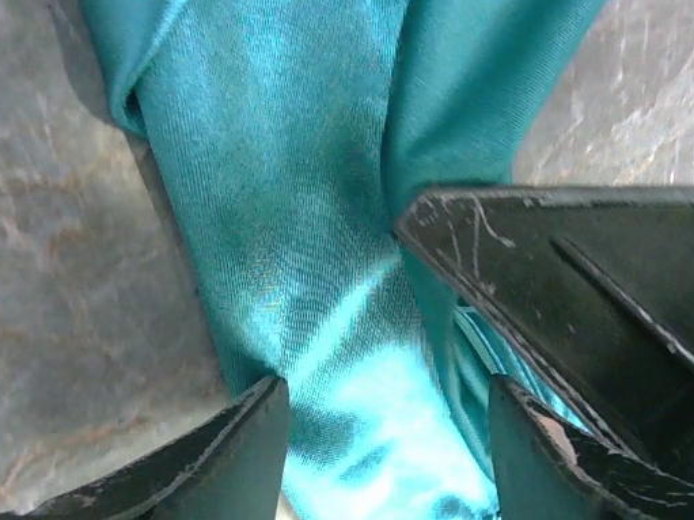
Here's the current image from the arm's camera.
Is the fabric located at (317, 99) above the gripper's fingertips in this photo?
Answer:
Yes.
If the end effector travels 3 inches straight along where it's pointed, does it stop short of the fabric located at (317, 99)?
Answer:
No.
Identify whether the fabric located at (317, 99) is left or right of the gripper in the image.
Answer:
Left.
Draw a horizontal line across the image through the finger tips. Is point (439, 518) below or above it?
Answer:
Below.
